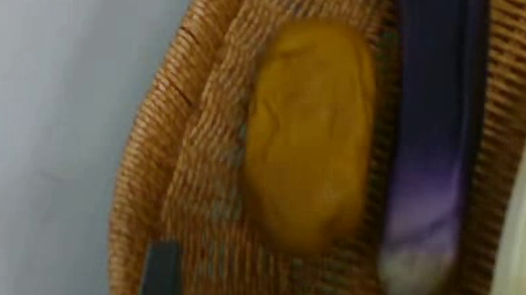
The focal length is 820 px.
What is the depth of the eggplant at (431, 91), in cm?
31.4
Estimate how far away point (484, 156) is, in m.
0.335
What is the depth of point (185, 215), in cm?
33.4
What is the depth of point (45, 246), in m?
0.379
